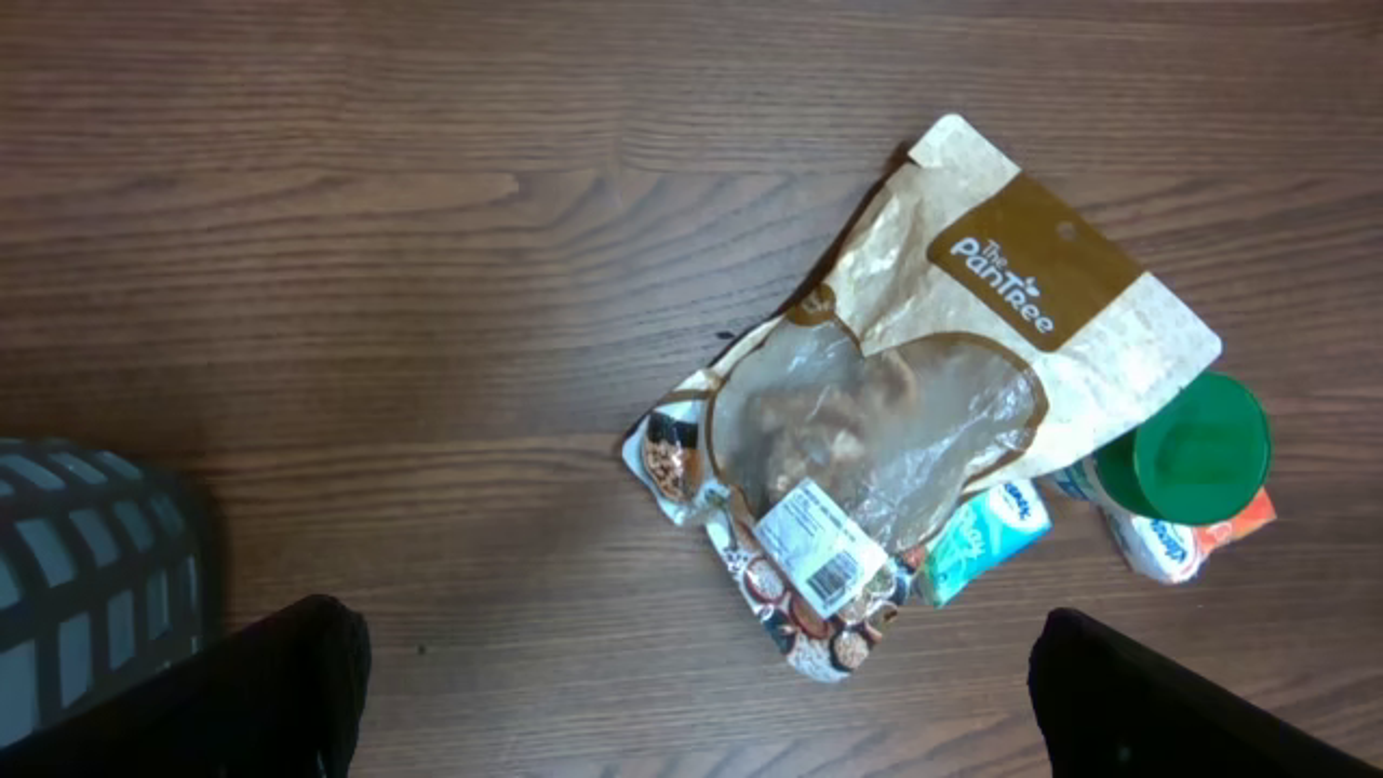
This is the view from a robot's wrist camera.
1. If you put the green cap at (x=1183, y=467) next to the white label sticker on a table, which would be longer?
The green cap.
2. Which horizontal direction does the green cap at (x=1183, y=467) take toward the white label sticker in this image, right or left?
Left.
